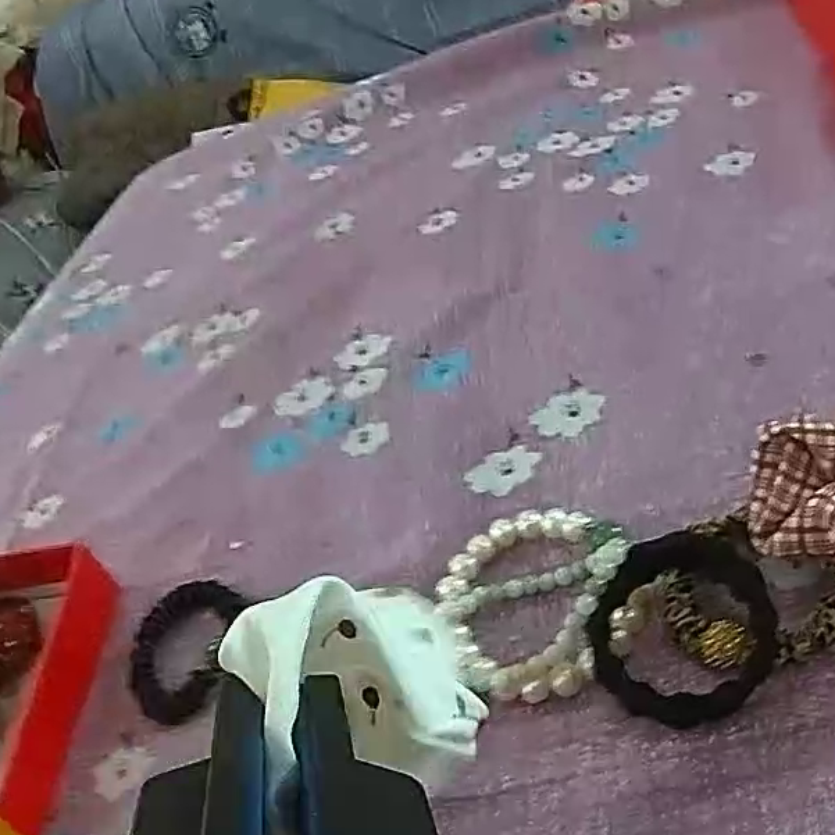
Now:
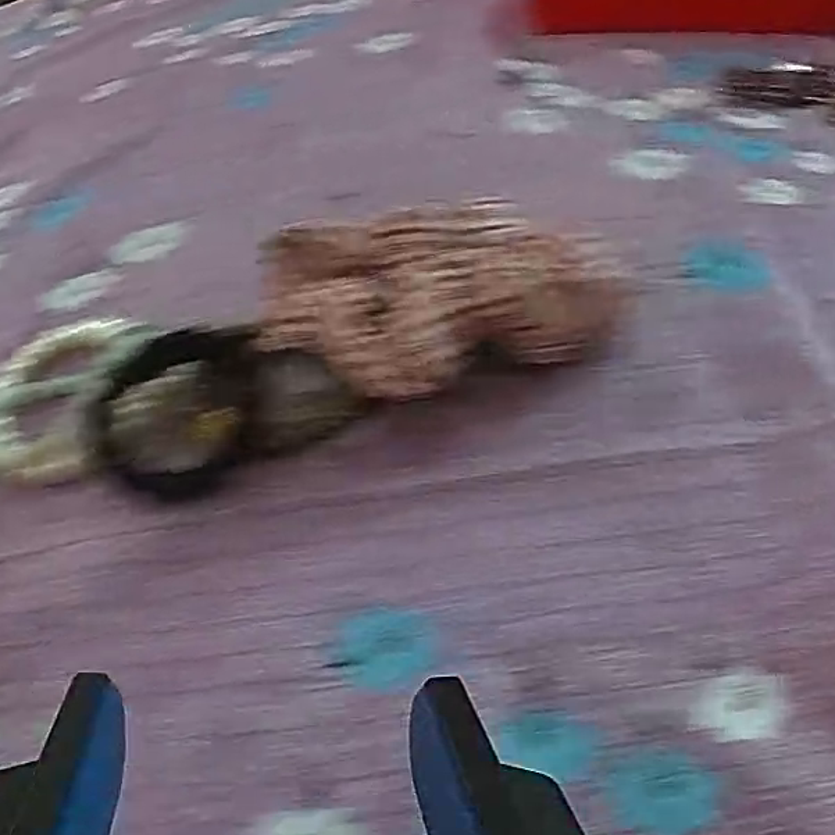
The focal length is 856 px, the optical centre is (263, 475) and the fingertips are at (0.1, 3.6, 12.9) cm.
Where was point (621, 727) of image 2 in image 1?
out of view
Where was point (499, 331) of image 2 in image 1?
out of view
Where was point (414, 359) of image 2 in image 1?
out of view
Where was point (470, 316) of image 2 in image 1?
out of view
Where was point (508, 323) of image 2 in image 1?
out of view
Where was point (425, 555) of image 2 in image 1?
out of view
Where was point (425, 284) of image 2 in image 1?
out of view
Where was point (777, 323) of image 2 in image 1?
out of view
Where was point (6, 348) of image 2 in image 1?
[436, 538]
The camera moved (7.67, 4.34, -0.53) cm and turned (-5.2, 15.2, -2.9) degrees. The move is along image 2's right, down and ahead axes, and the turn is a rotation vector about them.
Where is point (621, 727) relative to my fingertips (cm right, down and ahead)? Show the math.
In image 1: out of view, so can't triangulate
Depth ≈ 16.1 cm
Right of the camera ≈ 7.4 cm
Down from the camera ≈ 5.2 cm
Offset = (right, down, depth) - fingertips = (7.4, 5.2, 16.1) - (0.1, 3.6, 12.9) = (7.3, 1.6, 3.2) cm
Would the fingertips close on that exact spot? no
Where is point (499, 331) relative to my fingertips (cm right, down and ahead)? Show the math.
In image 1: out of view, so can't triangulate
Depth ≈ 20.8 cm
Right of the camera ≈ 6.0 cm
Down from the camera ≈ -3.6 cm
Offset = (right, down, depth) - fingertips = (6.0, -3.6, 20.8) - (0.1, 3.6, 12.9) = (5.9, -7.2, 7.9) cm
Would the fingertips close on that exact spot? no
